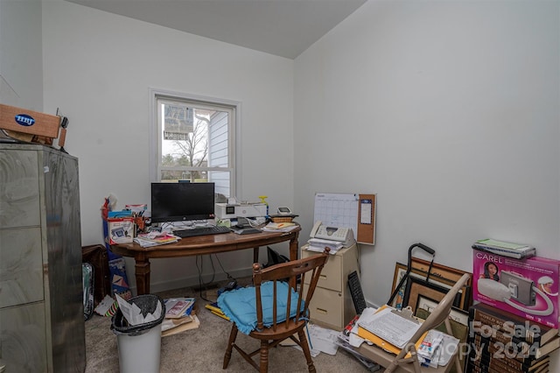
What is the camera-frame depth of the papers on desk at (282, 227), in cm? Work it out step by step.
Edge pixels: (262, 227), (297, 227)
Physical size across the line of sight ≈ 33.0 cm
Size in the image = 297 − 262 = 35 px
Focal length ≈ 260 px
Distance from the camera = focal length × physical size ÷ size in the image = 260 × 33.0 ÷ 35 = 245.1 cm
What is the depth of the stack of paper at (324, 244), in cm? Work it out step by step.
Edge pixels: (306, 243), (341, 248)
Physical size across the line of sight ≈ 30.5 cm
Size in the image = √((341 − 306)² + (248 − 243)²) = 35 px
Distance from the camera = focal length × physical size ÷ size in the image = 260 × 30.5 ÷ 35 = 226.6 cm
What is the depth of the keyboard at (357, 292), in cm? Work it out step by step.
Edge pixels: (350, 273), (361, 313)
Physical size across the line of sight ≈ 34.7 cm
Size in the image = √((361 − 350)² + (313 − 273)²) = 41 px
Distance from the camera = focal length × physical size ÷ size in the image = 260 × 34.7 ÷ 41 = 220.0 cm
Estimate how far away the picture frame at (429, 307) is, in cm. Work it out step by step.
Edge pixels: (417, 306), (467, 321)
Physical size across the line of sight ≈ 33.8 cm
Size in the image = √((467 − 417)² + (321 − 306)²) = 52 px
Distance from the camera = focal length × physical size ÷ size in the image = 260 × 33.8 ÷ 52 = 169.0 cm
